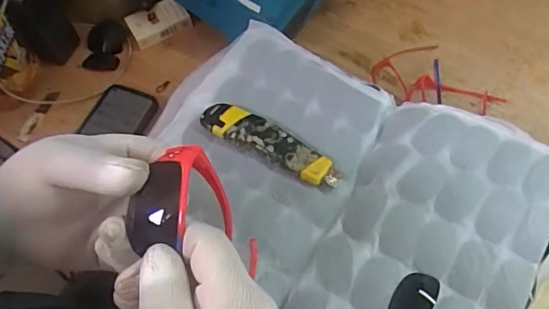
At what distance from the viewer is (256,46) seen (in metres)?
0.560

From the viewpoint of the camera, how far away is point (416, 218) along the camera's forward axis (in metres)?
0.461

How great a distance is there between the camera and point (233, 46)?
57.1 cm

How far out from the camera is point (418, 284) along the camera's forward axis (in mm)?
454

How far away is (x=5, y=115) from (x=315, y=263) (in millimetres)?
505

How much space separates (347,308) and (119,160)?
0.252 meters

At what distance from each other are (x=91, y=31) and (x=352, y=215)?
1.695 ft

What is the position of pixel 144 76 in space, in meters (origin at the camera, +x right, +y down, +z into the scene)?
(-0.188, -0.113, 0.714)

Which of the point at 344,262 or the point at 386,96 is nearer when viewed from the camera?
the point at 344,262

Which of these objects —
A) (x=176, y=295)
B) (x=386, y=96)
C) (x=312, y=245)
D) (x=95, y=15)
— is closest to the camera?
(x=176, y=295)

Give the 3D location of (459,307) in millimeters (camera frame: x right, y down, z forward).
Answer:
(159, 131, 424)

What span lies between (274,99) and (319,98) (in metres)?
0.049

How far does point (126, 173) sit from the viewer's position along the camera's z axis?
260mm

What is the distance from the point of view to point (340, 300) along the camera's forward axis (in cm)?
43.2

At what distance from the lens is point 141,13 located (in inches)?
28.97

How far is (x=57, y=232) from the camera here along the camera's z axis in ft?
0.968

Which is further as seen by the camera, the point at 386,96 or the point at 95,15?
the point at 95,15

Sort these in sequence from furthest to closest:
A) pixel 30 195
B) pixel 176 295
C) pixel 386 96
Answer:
pixel 386 96 → pixel 30 195 → pixel 176 295

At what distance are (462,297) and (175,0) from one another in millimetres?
522

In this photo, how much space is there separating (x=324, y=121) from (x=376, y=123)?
56 mm

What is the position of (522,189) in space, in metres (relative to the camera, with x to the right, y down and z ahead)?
(0.234, 0.032, 0.465)

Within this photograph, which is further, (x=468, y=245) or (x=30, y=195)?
(x=468, y=245)

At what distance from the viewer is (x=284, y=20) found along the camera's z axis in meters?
0.647
